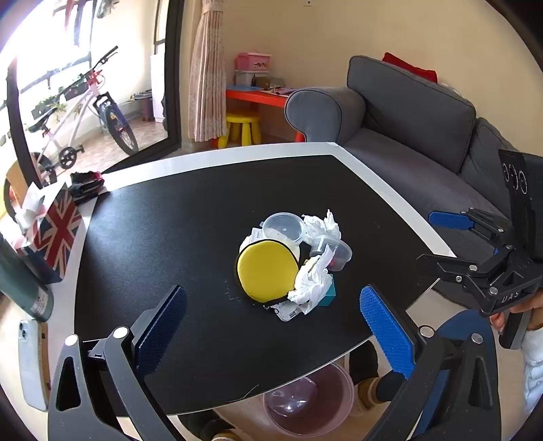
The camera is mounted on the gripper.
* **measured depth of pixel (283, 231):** 288 mm
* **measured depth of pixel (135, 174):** 414 mm
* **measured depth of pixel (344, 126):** 666 mm
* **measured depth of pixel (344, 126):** 666 mm
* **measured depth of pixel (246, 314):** 234 mm
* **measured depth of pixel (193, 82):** 1005 mm
